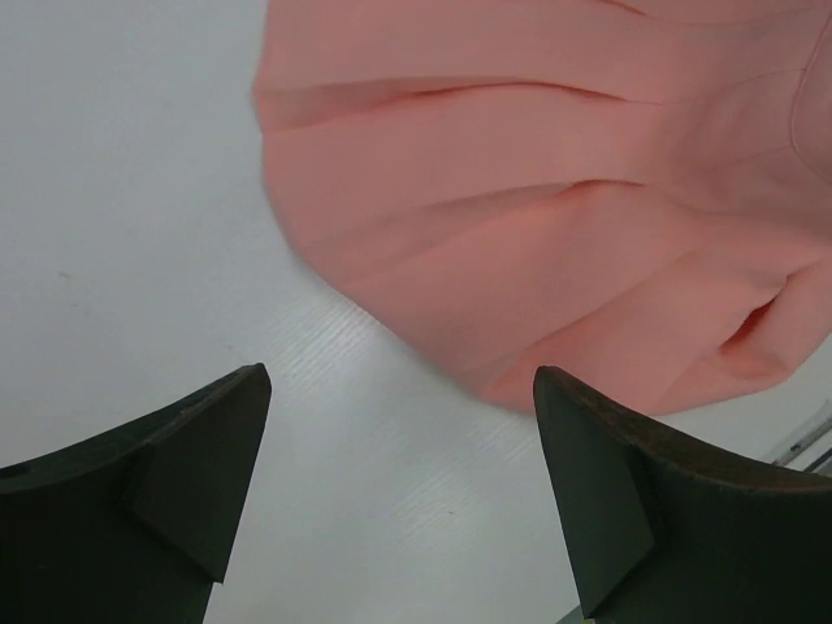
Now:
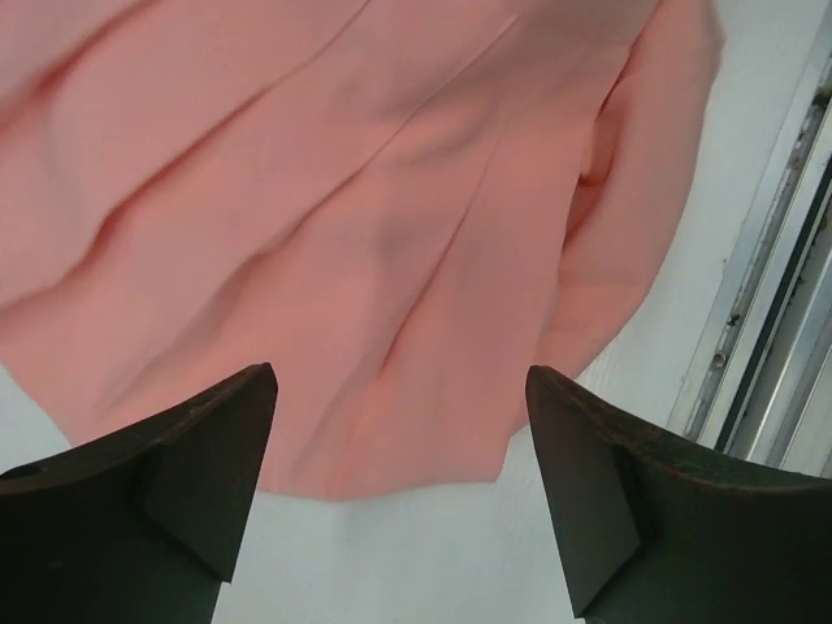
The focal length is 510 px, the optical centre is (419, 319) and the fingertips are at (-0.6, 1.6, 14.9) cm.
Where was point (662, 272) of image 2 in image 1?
[796, 372]
